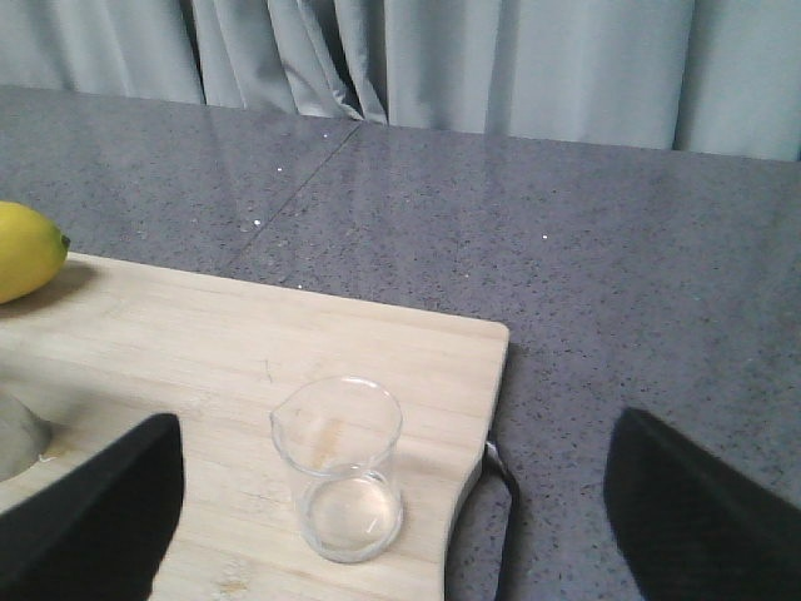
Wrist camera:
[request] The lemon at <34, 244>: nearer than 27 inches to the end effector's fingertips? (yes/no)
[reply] yes
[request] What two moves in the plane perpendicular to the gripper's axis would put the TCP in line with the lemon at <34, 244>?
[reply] left: 8.6 inches, then down: 1.4 inches
